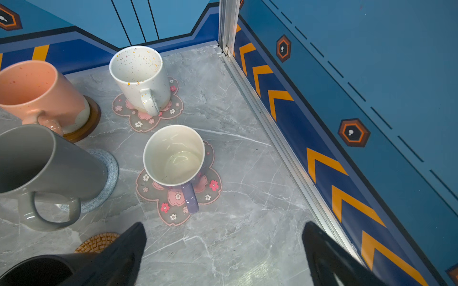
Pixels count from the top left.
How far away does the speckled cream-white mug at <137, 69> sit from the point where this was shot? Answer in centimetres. 33.5 cm
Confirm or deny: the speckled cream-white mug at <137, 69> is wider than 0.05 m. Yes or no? yes
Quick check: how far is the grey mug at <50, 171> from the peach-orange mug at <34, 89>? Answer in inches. 8.3 in
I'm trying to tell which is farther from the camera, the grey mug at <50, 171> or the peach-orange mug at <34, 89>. the peach-orange mug
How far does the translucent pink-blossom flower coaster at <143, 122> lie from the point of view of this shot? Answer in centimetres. 34.6 cm
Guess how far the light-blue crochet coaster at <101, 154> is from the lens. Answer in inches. 12.1 in
